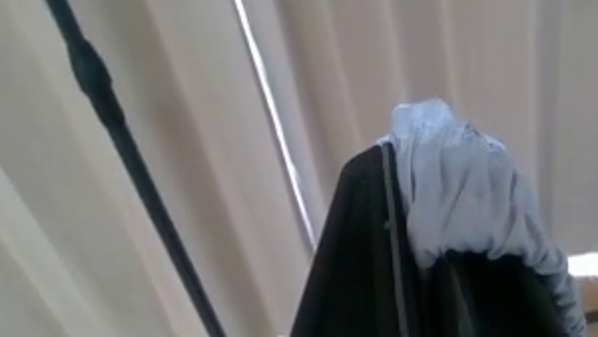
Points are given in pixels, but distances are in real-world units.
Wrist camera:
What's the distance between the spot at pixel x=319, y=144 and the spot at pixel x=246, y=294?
40.1 centimetres.
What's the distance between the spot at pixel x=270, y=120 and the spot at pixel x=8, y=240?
49.8 centimetres.
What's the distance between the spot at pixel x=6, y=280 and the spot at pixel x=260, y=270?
44.7 centimetres.
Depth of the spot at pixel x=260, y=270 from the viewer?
123.7 centimetres.
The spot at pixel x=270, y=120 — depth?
97.1 centimetres.
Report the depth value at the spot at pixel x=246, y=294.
127.7 centimetres.
